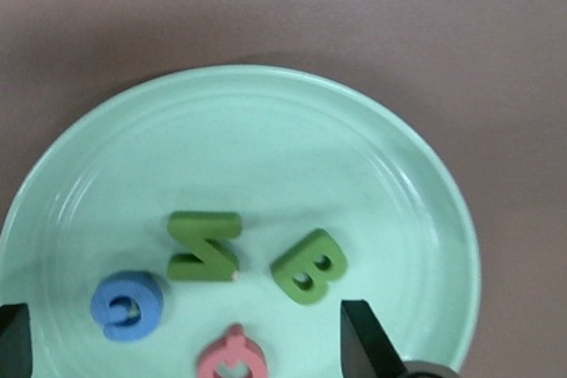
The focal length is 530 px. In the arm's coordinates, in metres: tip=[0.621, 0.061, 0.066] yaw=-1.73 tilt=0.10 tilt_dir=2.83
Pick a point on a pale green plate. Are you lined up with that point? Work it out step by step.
Pale green plate: at (285, 148)
Where the gripper would land: (195, 230)
Gap right in the picture ≈ 0.038 m
Gap up in the picture ≈ 0.033 m
Picture right, in the arm's axes = (cos(yaw), sin(yaw)) = (cos(-1.73), sin(-1.73)) = (-0.159, -0.987)
Picture up, in the arm's axes = (-sin(yaw), cos(yaw)) = (0.987, -0.159)
Move = gap right · picture right + gap up · picture up = 0.038 · (-0.159, -0.987) + 0.033 · (0.987, -0.159) = (0.027, -0.043) m
Goal = tip + move = (0.621, 0.061) + (0.027, -0.043) = (0.648, 0.018) m
Distance to move = √(0.027² + (-0.043)²) = 0.051 m
Lined up (within 0.02 m)? 0.051 ≥ 0.02, so no
